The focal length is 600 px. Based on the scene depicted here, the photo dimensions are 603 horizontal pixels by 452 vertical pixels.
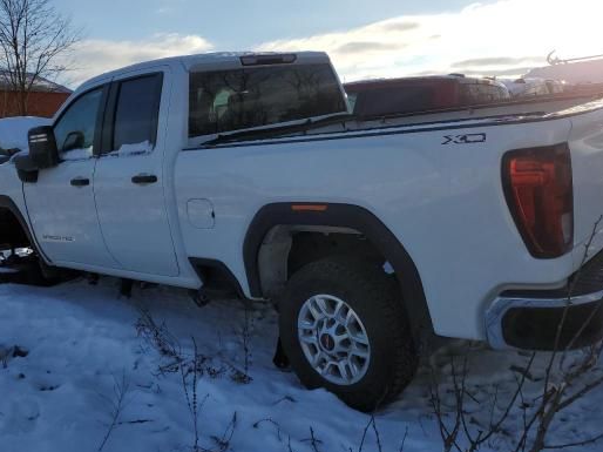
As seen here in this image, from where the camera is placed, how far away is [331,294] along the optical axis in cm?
304

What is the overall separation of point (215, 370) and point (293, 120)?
1.97 metres

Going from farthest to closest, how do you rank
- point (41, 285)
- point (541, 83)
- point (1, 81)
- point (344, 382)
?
point (1, 81) > point (541, 83) > point (41, 285) > point (344, 382)

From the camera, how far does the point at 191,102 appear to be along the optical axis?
3838 mm

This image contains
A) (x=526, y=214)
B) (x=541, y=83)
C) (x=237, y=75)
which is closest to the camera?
(x=526, y=214)

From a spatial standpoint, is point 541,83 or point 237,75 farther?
point 541,83

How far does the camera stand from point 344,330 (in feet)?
10.1

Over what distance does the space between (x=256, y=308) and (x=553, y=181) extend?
2.95m

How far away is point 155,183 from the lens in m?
3.81

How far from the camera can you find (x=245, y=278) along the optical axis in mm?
3469

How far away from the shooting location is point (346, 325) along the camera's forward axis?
10.0ft

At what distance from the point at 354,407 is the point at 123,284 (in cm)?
265

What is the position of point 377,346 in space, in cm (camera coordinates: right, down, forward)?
(37, 59, 292)

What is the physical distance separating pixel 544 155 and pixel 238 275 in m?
1.88

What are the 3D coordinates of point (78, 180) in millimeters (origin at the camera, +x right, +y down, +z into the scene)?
(-1671, -342, 4472)

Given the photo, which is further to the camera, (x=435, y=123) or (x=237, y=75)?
(x=237, y=75)

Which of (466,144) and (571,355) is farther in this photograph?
(571,355)

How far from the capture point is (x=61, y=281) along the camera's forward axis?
18.6 ft

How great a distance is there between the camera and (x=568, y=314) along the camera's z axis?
2.37 metres

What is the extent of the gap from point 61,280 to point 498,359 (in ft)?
13.2

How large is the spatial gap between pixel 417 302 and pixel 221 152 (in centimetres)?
141

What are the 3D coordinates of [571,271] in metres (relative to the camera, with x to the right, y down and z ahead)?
(1.11, 0.19, 2.43)

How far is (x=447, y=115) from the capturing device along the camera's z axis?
4.62 meters
